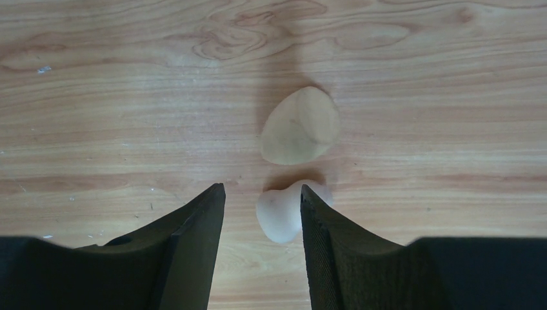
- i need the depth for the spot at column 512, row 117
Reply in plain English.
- The range from the camera to the spot at column 512, row 117 is 18.6 centimetres.
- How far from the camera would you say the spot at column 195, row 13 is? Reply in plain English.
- In camera coordinates, the spot at column 195, row 13 has a depth of 16.0 centimetres.
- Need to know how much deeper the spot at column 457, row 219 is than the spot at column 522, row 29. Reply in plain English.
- From the camera, the spot at column 457, row 219 is more distant than the spot at column 522, row 29 by 6.4 centimetres.
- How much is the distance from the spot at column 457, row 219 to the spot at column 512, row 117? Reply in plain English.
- The distance of the spot at column 457, row 219 from the spot at column 512, row 117 is about 8.8 centimetres.
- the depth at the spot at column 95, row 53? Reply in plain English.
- The distance from the camera to the spot at column 95, row 53 is 17.1 centimetres.
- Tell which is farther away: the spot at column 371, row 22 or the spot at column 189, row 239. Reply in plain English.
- Of the pair the spot at column 371, row 22 and the spot at column 189, row 239, the one farther out is the spot at column 371, row 22.
